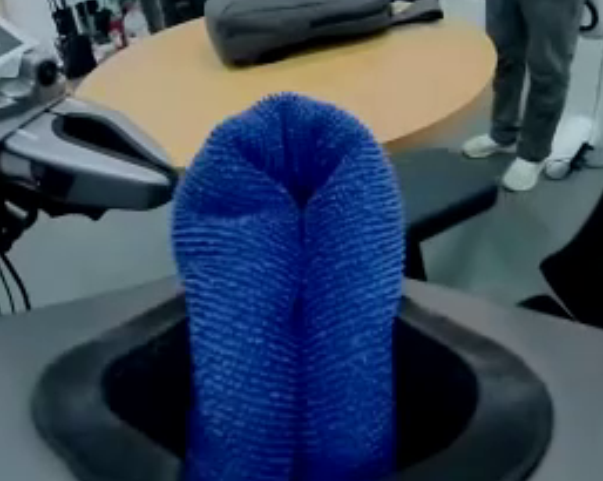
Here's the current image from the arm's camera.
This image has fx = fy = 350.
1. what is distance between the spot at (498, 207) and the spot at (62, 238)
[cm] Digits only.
186.1
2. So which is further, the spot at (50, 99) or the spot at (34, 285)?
spot at (34, 285)
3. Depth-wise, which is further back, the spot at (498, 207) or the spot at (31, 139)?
spot at (498, 207)
